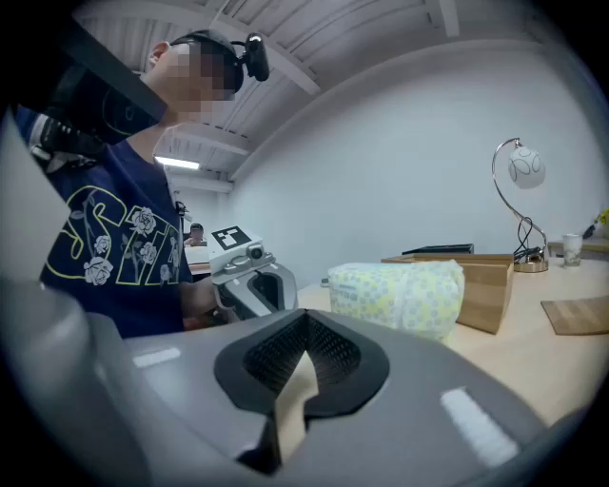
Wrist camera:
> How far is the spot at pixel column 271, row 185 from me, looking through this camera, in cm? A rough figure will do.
I'd say 209 centimetres.
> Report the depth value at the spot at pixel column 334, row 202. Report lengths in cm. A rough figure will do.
Maybe 138 centimetres.
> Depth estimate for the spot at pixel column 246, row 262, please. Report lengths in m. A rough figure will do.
Roughly 0.21 metres.
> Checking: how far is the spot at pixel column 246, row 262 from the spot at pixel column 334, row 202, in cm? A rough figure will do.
Roughly 130 centimetres.
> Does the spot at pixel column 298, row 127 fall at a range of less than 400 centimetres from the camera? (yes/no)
Yes
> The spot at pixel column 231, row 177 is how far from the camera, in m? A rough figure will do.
About 3.19 metres from the camera.
